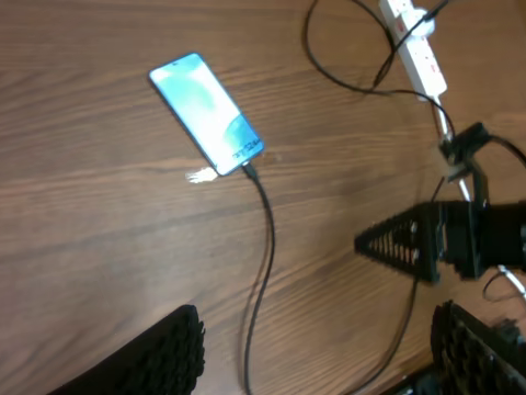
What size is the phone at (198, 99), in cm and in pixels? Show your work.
Real span ≈ 15.6 cm
Opposite edges: (171, 61), (243, 162)
Apparent span = √((243 - 171)² + (162 - 61)²) = 124 px
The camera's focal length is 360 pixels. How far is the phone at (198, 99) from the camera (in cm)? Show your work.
Distance from the camera = focal length · real span / apparent span = 360 · 15.6 / 124 = 45.3 cm
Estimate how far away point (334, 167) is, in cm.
53.3
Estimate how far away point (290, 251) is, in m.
0.47
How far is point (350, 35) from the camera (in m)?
0.60
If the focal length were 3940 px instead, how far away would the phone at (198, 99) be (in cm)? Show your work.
Distance from the camera = focal length · real span / apparent span = 3940 · 15.6 / 124 = 495.7 cm
